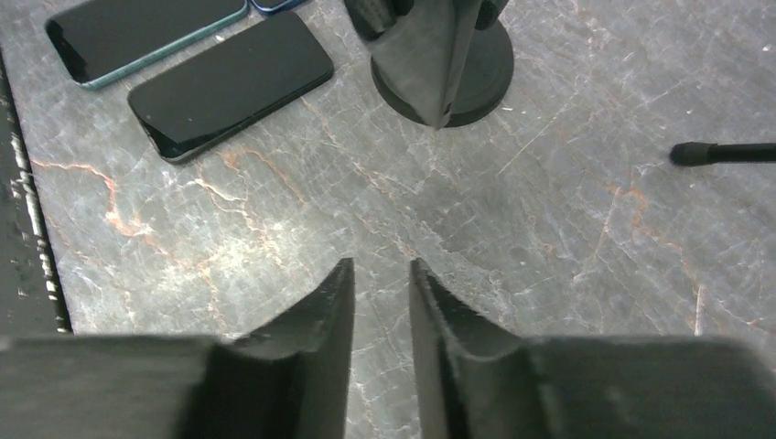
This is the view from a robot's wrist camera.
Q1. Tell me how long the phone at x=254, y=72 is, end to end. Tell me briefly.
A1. Around 14.6 centimetres long.

